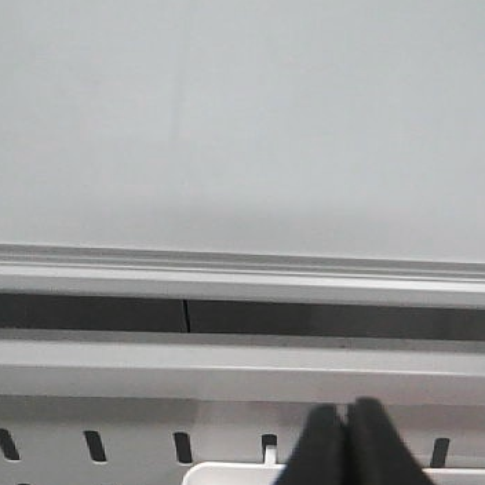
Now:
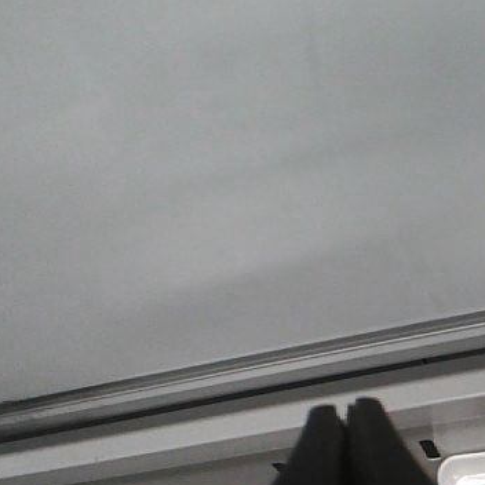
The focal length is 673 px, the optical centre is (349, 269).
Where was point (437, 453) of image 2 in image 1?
[189, 456]
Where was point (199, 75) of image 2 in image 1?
out of view
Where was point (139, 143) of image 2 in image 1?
out of view
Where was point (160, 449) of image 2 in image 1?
out of view
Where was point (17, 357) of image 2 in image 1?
out of view
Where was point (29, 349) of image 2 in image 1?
out of view
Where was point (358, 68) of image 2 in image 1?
out of view
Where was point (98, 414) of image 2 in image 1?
out of view
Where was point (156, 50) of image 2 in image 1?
out of view
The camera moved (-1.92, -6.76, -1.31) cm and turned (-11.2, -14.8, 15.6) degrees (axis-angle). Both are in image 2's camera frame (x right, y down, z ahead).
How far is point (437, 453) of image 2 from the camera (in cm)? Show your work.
Match in image 1: (189, 456)
Lens distortion: small
Without the rotation = (189, 456) rotated by (11.2, 14.8, -15.6) degrees = (402, 330)
Shift in y = 330 - 453 = -123 px
Pixels from centre = 330 - 269 = 61 px
Depth = (focal length * move down - pixels from centre * move ahead) / shift = (673 * (-6.76) - 61 * (-1.31)) / (-123) = (-4549.48 - (-79.91)) / (-123) = -4469.57 / (-123) = 36.3 cm
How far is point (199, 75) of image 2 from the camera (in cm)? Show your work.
Match in image 1: out of view, so can't triangulate
Estimated depth: about 17.5 cm
